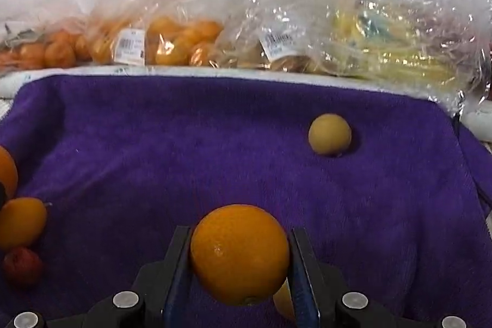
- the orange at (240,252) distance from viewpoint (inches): 3.9
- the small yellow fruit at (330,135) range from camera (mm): 207
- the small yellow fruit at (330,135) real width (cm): 2.9
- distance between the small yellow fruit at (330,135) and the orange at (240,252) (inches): 5.1
